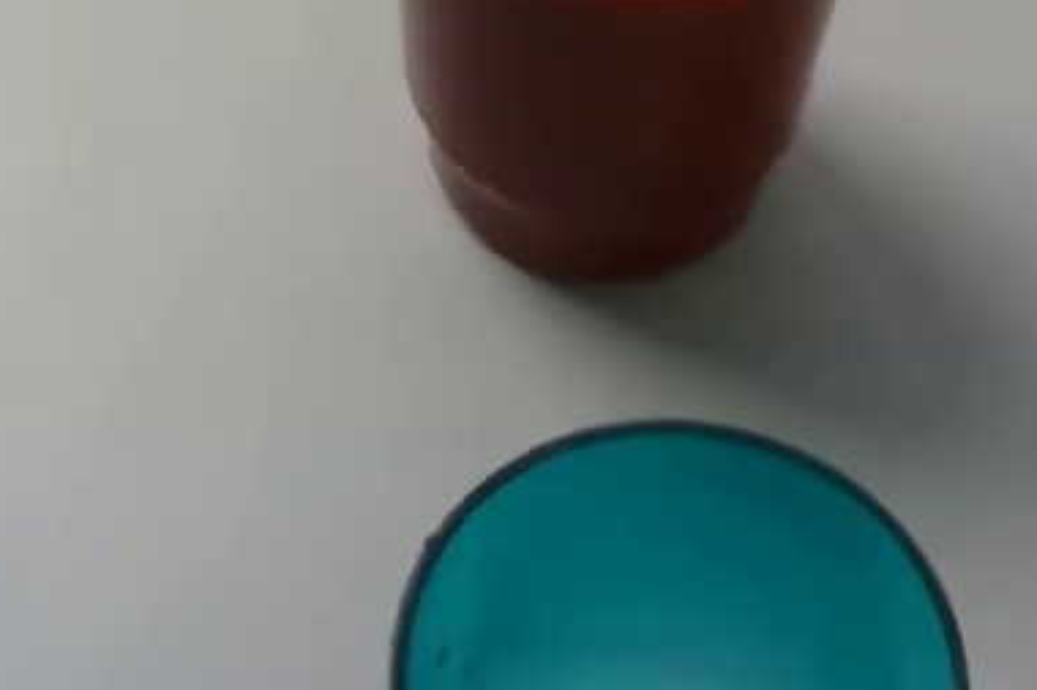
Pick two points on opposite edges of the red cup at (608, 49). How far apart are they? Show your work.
True span ≈ 7.2 cm
Edges: (405, 49), (817, 49)
Apparent span = 817 − 405 = 412 px
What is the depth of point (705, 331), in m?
0.332
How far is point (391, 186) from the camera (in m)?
0.336
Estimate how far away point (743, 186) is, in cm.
32.0
